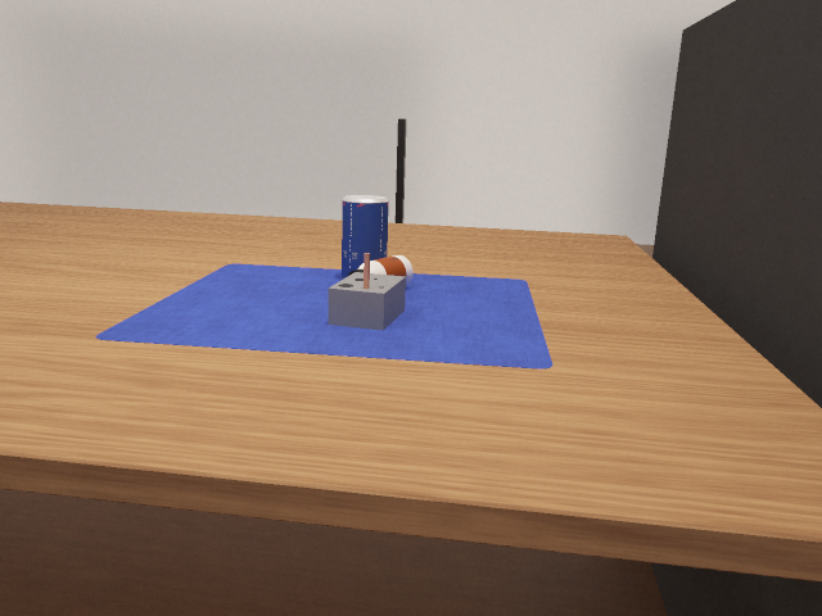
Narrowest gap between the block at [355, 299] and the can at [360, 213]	10.7 centimeters
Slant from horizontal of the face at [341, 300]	90°
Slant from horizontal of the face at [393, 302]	90°
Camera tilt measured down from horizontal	15°
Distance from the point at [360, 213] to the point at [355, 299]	21.5 centimeters
